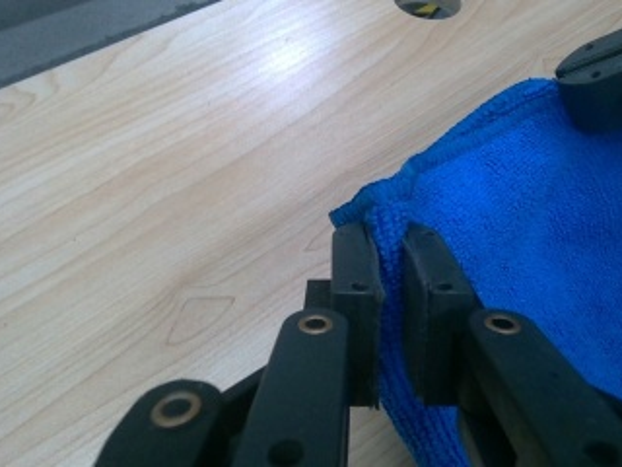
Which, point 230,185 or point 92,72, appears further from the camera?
point 92,72

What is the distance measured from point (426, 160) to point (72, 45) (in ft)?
4.492

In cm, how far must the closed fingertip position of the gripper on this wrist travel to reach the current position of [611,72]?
9.0

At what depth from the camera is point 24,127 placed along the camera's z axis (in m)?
0.232

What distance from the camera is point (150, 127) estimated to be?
23.2cm

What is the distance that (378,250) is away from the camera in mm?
98

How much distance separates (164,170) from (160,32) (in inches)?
4.55

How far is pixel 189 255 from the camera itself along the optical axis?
191 millimetres

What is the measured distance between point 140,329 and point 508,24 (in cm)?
29.5

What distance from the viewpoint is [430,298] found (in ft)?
0.244

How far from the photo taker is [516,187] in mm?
128

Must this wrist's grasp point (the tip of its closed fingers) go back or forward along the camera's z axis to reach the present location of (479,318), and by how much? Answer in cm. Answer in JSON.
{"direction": "back", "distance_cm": 4.3}

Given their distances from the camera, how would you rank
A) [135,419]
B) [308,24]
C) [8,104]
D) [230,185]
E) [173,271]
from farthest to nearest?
[308,24] → [8,104] → [230,185] → [173,271] → [135,419]

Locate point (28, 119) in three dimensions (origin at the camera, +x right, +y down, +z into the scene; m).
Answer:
(-0.151, -0.061, 0.235)

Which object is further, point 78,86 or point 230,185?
point 78,86

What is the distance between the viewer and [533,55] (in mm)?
264

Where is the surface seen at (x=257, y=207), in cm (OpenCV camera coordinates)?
(-2.5, -1.3, 20.5)

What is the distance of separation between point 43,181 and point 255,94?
11.7cm

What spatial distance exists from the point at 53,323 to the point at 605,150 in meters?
0.222

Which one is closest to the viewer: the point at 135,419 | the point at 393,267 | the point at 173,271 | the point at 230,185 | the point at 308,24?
the point at 135,419

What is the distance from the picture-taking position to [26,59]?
1.163 meters

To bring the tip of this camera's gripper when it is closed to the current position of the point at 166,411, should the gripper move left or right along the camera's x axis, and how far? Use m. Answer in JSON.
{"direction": "left", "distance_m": 0.036}

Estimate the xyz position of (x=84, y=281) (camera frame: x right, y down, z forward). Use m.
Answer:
(-0.096, 0.020, 0.186)

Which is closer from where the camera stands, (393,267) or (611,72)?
(393,267)

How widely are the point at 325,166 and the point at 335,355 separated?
0.163 meters

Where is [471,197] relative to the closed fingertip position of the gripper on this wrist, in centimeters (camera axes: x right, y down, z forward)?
(2.8, -1.8, 0.3)

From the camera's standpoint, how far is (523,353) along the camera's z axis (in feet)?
0.196
